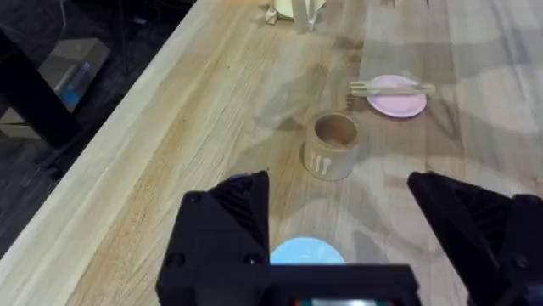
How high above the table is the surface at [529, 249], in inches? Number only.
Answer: 8.6
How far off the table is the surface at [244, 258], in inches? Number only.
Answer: 8.6
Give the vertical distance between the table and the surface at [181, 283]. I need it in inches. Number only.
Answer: 8.7
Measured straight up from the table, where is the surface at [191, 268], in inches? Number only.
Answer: 8.6
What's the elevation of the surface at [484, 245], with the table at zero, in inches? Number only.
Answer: 8.4
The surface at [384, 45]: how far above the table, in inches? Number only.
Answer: 0.0
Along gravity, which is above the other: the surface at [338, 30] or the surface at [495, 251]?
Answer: surface at [495, 251]
